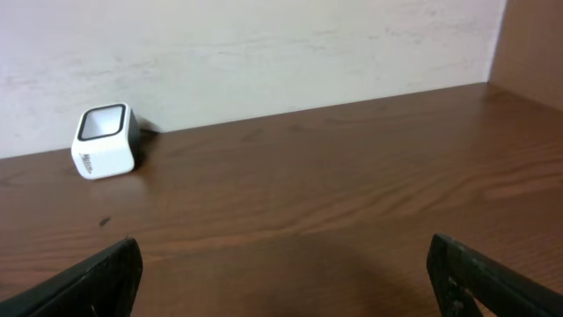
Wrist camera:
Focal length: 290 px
distance camera to pixel (433, 217): 0.316 m
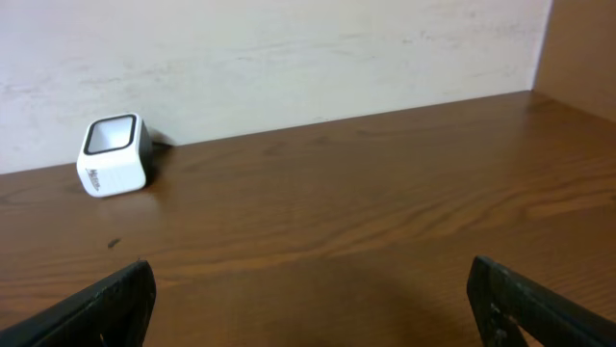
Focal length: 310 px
distance camera to pixel (323, 212): 0.379 m
